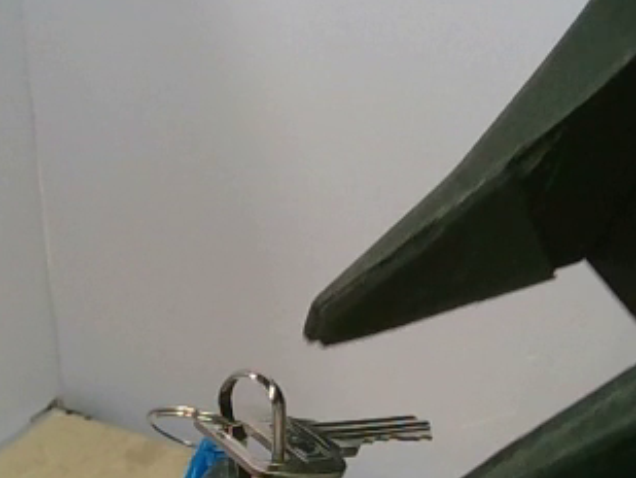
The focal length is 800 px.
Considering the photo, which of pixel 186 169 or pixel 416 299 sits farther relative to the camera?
pixel 186 169

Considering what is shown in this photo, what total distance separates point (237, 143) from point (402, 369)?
0.923 ft

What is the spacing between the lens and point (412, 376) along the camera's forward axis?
799 mm

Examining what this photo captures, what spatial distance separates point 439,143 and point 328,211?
13.0cm

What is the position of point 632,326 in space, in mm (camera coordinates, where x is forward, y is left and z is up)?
(698, -276, -77)

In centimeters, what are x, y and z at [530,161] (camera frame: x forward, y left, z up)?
(14.9, -3.9, 1.4)

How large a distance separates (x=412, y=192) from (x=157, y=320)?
1.136 feet

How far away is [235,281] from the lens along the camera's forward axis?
2.834 ft

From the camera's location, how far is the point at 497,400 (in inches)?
30.23

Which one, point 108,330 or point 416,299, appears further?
point 108,330

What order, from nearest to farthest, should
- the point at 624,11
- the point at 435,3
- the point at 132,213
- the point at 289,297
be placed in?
1. the point at 624,11
2. the point at 435,3
3. the point at 289,297
4. the point at 132,213

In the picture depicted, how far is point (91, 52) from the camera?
0.867 metres

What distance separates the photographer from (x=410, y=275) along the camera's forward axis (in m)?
0.156

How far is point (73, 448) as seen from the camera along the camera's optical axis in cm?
89.0

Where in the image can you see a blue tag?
[194,468]

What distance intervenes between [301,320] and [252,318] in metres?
0.059

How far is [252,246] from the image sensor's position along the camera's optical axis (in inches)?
33.25

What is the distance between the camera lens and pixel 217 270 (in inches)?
34.25

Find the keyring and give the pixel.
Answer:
(248, 415)
